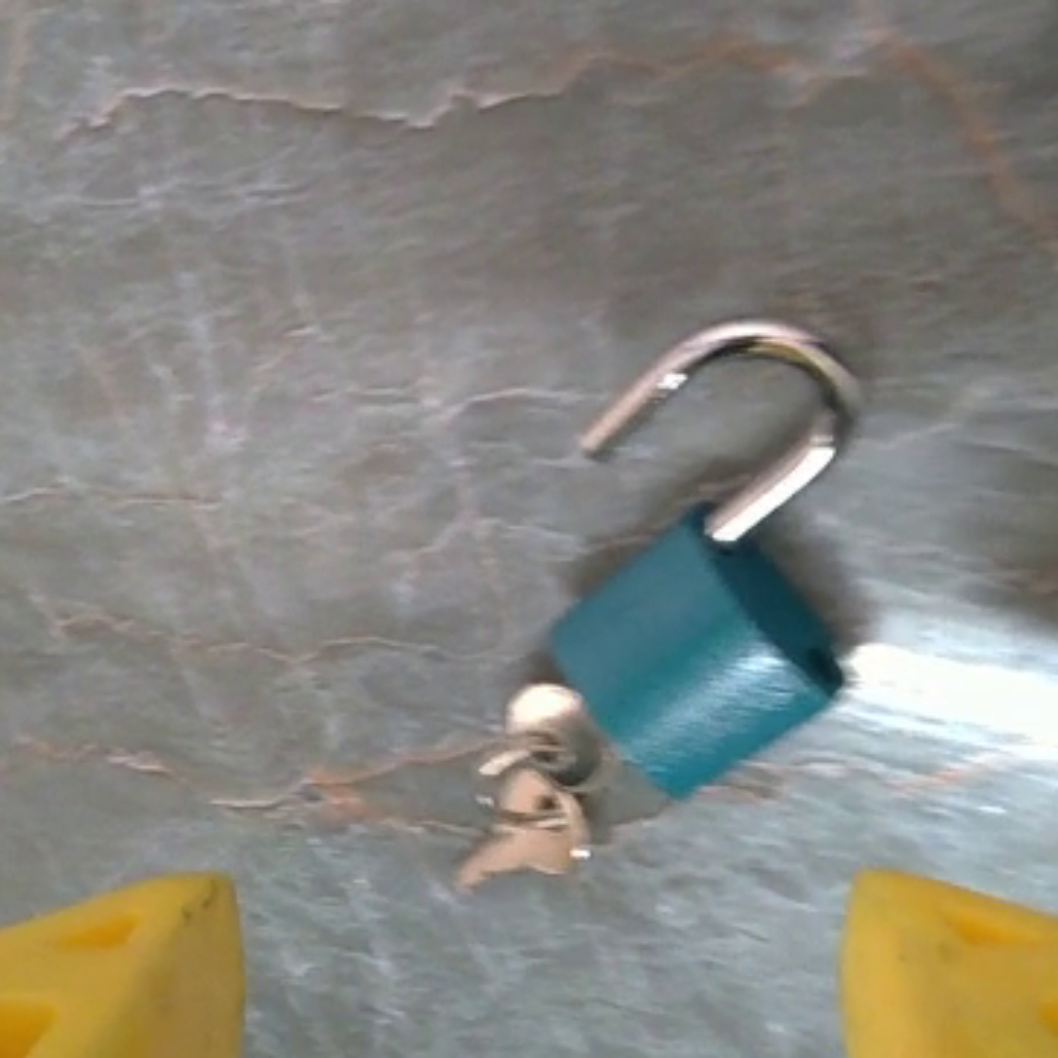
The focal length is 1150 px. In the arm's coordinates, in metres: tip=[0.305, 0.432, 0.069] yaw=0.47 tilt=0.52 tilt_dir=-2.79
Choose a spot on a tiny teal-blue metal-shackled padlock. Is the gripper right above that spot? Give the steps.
Tiny teal-blue metal-shackled padlock: at (697, 653)
Going straight down, the gripper lands at: (696, 728)
Gap right in the image ~ 0.000 m
Gap up in the image ~ 0.009 m
Image right, in the arm's axes = (cos(yaw), sin(yaw)) = (cos(0.47), sin(0.47)) = (0.892, 0.453)
Image up, in the arm's axes = (-sin(yaw), cos(yaw)) = (-0.453, 0.892)
Move = gap right * image right + gap up * image up = 0.000 * (0.892, 0.453) + 0.009 * (-0.453, 0.892) = (-0.004, 0.008) m
New position = tip + move = (0.305, 0.432) + (-0.004, 0.008) = (0.301, 0.440) m
Length of the move = sqrt((-0.004)**2 + 0.008**2) = 0.009 m
Lined up (within 0.02 m)? 0.009 < 0.02, so yes
